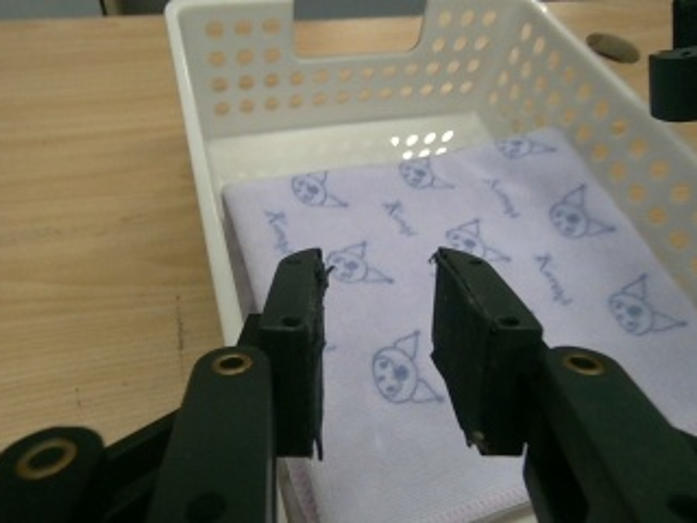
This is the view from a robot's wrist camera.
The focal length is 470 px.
Prompt: How far into the scene is the point at <131, 491>, counting from the camera? Answer in metres. Return JSON.
Response: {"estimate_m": 0.062}

Prompt: Let me know the depth of the white perforated basket @ <229, 66>. Answer in metres. Return JSON.
Response: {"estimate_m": 0.255}

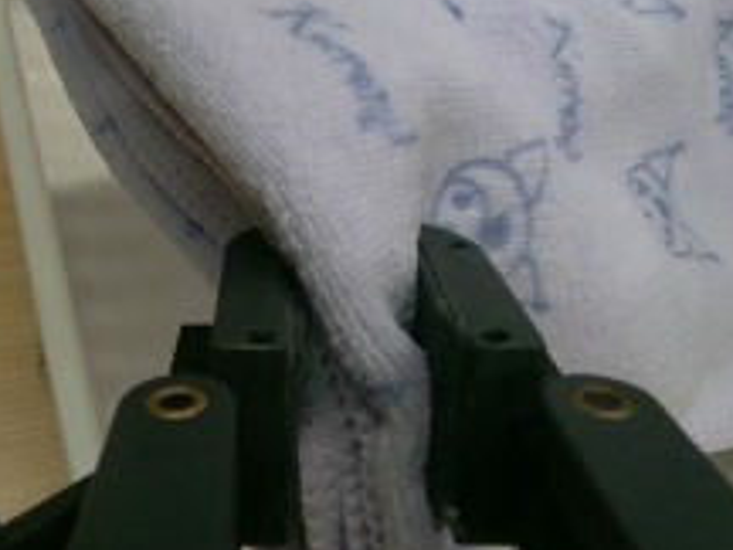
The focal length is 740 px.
Prompt: How far into the scene is the point at <510, 443>, counting from the camera? Answer in metres. Return JSON.
Response: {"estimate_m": 0.081}

Prompt: Let me know the depth of the point at <408, 453>. Answer in metres. Return JSON.
Response: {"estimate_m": 0.090}

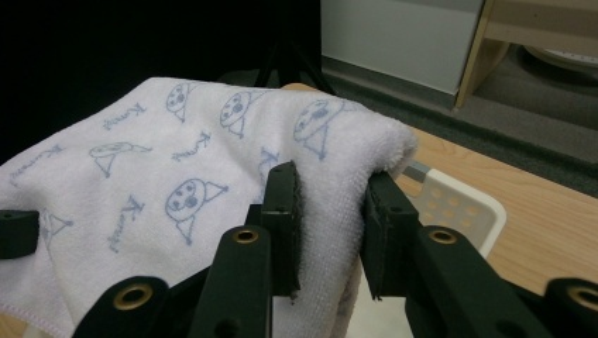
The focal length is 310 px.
Prompt: How far into the scene is the towel @ <169, 183>, counting from the camera? Answer in metres. Return JSON.
Response: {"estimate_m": 0.130}

Prompt: Let me know the depth of the point at <100, 92>. Answer in metres. Return JSON.
Response: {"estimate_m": 1.108}

